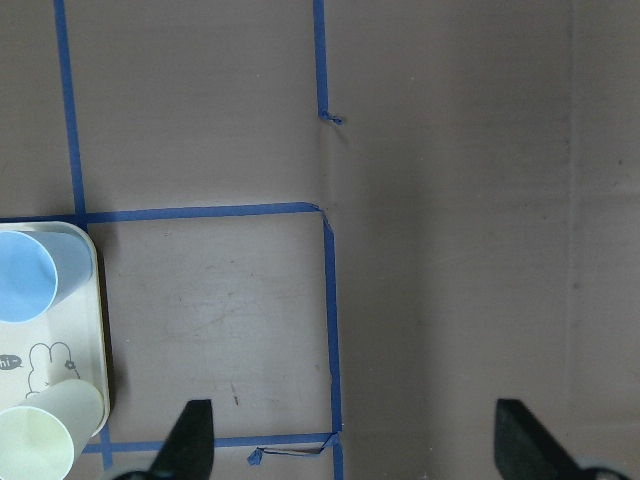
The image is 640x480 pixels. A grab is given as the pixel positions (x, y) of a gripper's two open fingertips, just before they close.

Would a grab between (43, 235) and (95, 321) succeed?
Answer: No

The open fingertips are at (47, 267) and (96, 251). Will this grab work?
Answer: Yes

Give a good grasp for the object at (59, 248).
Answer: [[42, 212], [86, 304]]

